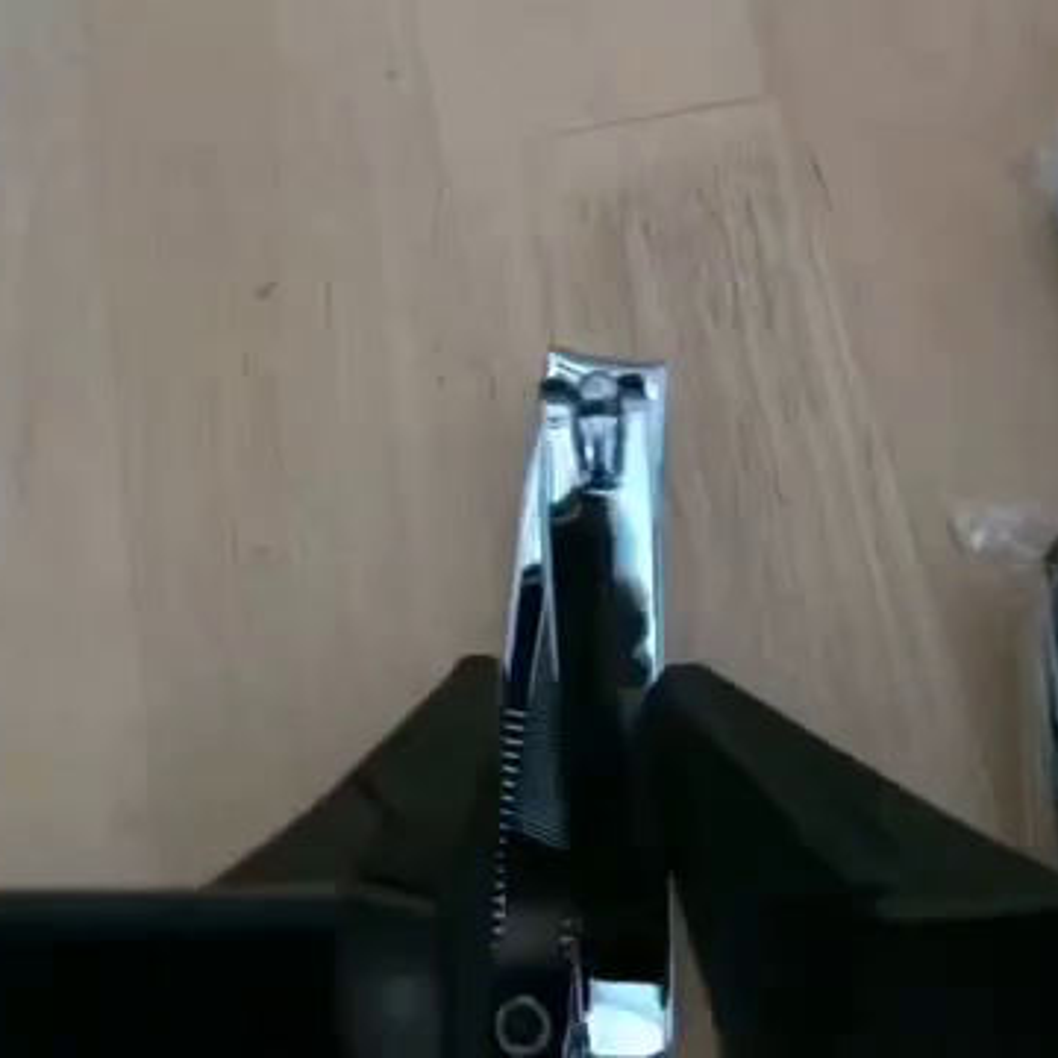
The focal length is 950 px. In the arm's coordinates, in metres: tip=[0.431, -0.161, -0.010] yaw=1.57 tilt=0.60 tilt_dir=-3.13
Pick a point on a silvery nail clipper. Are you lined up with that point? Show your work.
Silvery nail clipper: at (586, 559)
Spot straight below the gripper: (572, 693)
Offset right in the image ≈ 0.000 m
Offset up in the image ≈ 0.012 m
Image right, in the arm's axes = (cos(yaw), sin(yaw)) = (cos(1.57), sin(1.57)) = (0.001, 1.000)
Image up, in the arm's axes = (-sin(yaw), cos(yaw)) = (-1.000, 0.001)
Move = offset right * image right + offset up * image up = 0.000 * (0.001, 1.000) + 0.012 * (-1.000, 0.001) = (-0.012, 0.000) m
New position = tip + move = (0.431, -0.161) + (-0.012, 0.000) = (0.419, -0.161) m
Length of the move = sqrt((-0.012)^2 + 0.000^2) = 0.012 m
Lined up (within 0.02 m)? 0.012 < 0.02, so yes
